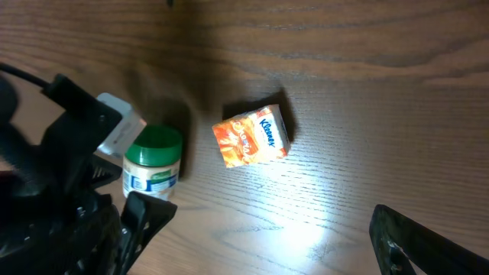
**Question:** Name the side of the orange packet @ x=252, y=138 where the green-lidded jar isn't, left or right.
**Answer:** right

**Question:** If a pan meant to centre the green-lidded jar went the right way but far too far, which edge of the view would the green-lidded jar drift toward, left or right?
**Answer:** right

